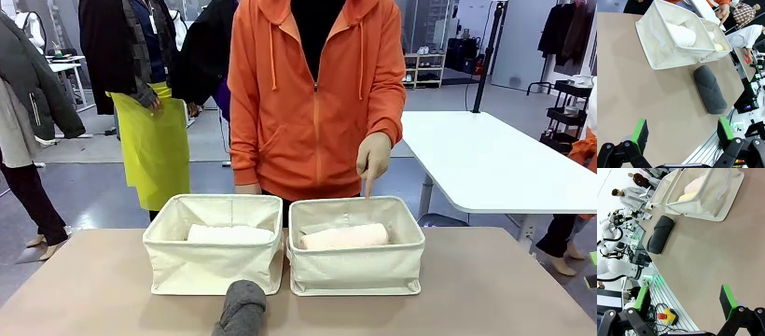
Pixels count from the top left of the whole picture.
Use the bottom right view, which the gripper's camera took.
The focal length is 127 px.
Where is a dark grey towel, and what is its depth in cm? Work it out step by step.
Pixel: (660, 234)
Edges: (651, 252), (668, 217)
Size in the image = sqrt((668 - 651)^2 + (252 - 217)^2) = 39 px
Real size: about 21.1 cm
Depth = focal length * real size / size in the image = 127 * 21.1 / 39 = 68.7 cm
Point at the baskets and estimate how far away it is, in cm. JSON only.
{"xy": [712, 201], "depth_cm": 34.8}
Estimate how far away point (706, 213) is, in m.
0.380
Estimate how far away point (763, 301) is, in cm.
22.2
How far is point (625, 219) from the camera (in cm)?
95.5
